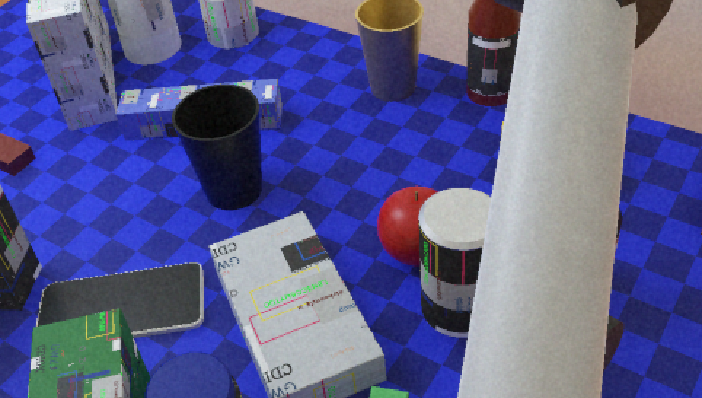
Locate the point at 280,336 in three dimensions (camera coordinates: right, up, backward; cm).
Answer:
(-5.9, -11.3, -68.0)

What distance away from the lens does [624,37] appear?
300 millimetres

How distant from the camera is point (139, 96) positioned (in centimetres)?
91.7

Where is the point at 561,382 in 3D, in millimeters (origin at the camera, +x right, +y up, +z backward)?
(61, -54, -248)

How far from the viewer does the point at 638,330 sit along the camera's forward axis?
0.707m

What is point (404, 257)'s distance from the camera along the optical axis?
73.9cm

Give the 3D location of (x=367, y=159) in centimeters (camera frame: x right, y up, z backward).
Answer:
(1.7, 4.2, -87.6)

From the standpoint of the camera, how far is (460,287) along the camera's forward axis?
659 millimetres

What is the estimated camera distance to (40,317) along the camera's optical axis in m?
0.748

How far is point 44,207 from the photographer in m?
0.861

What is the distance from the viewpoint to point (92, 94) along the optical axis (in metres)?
0.921

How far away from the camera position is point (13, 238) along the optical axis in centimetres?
74.5
